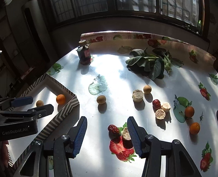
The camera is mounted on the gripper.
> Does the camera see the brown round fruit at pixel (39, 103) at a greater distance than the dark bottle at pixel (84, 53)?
nope
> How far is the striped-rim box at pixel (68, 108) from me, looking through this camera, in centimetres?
Estimated at 22.7 centimetres.
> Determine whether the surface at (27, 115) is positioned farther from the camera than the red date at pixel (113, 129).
nope
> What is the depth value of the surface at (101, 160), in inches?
The surface at (101, 160) sits about 6.1 inches away.
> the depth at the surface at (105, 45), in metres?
0.477 metres from the camera.
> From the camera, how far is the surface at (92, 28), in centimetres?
119.6 centimetres.
